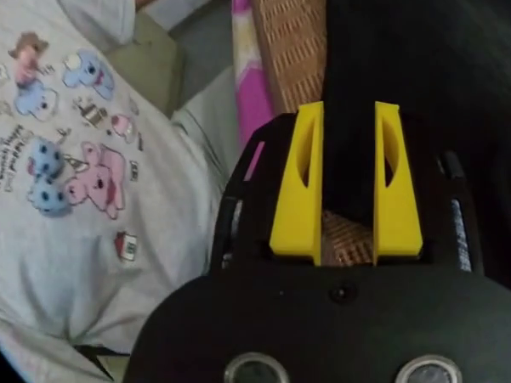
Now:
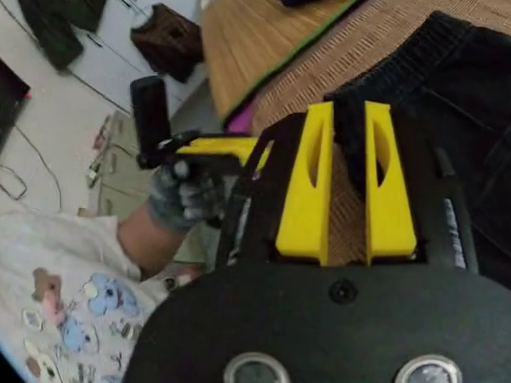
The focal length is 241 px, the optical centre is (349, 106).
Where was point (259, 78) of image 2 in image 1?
out of view
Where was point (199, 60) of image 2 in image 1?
out of view
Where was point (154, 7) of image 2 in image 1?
out of view
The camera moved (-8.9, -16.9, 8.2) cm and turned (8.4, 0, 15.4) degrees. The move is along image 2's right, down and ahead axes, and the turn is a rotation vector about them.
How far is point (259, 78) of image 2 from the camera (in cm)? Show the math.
In image 1: out of view, so can't triangulate
Depth ~ 44.7 cm
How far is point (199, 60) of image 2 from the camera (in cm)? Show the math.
In image 1: out of view, so can't triangulate
Depth ~ 192.5 cm
